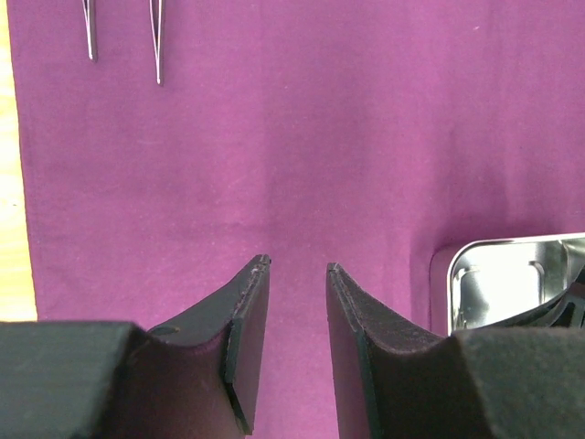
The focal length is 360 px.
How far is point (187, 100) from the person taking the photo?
0.291 meters

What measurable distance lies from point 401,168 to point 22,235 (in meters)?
0.322

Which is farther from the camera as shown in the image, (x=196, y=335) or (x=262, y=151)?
(x=262, y=151)

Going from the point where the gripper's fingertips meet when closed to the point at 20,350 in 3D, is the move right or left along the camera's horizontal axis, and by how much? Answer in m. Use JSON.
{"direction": "left", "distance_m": 0.025}

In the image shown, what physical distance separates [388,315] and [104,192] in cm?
27.2

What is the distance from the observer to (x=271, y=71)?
0.298 m

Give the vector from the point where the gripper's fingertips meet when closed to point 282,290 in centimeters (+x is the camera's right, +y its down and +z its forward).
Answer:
(-1.3, 4.1, 16.4)

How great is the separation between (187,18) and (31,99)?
0.450ft

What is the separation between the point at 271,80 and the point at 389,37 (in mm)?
111

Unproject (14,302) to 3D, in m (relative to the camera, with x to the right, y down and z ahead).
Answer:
(-0.232, 0.065, 0.288)

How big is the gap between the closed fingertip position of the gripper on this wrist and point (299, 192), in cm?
16.6

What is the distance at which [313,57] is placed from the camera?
30.2 centimetres

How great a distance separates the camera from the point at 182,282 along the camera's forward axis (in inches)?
11.86

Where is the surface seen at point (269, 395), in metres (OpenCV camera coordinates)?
(-0.026, 0.155, 0.319)

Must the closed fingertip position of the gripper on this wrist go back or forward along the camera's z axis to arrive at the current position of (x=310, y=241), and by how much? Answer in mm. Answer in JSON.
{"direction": "forward", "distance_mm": 164}

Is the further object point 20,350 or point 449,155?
point 449,155

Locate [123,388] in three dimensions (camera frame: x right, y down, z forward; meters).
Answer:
(-0.017, 0.016, 0.035)

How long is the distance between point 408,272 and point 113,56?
0.309 meters

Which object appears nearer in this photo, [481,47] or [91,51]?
[91,51]

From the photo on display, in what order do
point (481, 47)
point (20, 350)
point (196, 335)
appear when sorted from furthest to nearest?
point (481, 47)
point (196, 335)
point (20, 350)

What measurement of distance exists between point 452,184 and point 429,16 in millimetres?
150

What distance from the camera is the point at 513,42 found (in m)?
0.324

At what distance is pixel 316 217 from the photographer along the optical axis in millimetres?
313

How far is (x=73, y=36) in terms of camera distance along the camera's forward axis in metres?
0.275

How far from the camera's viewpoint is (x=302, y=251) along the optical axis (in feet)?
1.027

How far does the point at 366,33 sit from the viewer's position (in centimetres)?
30.6

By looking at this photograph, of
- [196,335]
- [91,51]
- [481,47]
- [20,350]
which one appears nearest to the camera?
[20,350]
